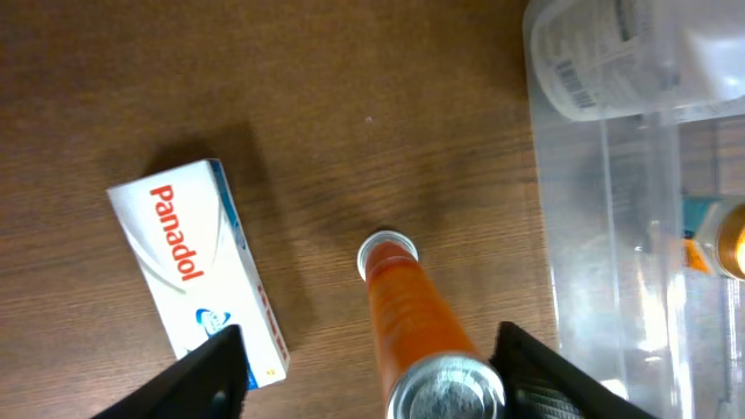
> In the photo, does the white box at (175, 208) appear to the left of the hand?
Yes
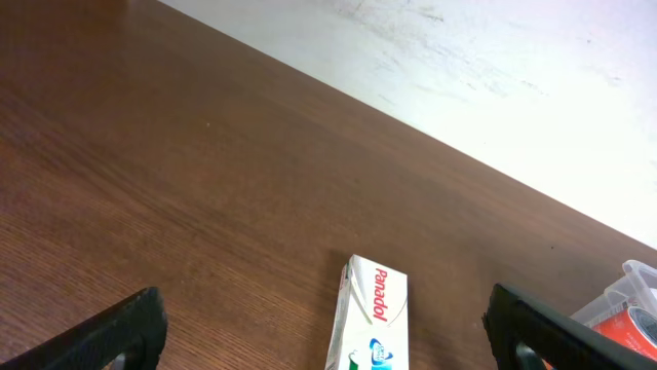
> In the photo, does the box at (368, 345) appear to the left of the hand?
No
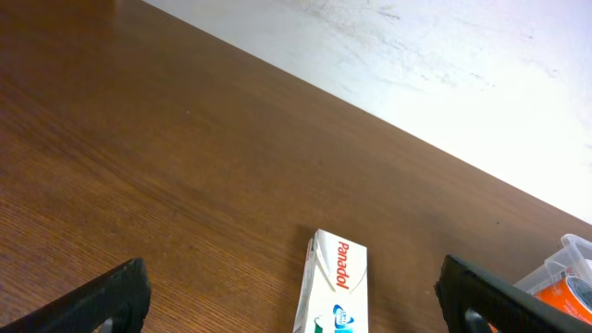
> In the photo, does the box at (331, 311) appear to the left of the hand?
No
